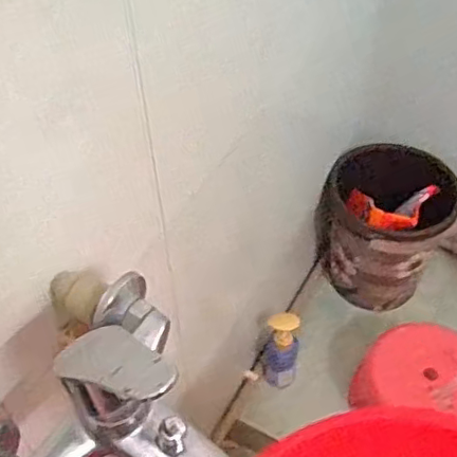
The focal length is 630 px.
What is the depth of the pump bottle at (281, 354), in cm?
123.8
